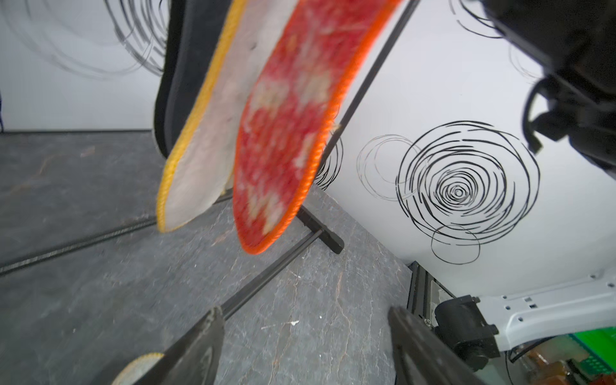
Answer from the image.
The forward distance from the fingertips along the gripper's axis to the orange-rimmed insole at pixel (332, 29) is 6.0cm.
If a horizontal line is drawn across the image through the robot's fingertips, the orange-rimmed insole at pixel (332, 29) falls above it.
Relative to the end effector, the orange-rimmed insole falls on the right.
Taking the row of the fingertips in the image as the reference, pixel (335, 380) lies below it.
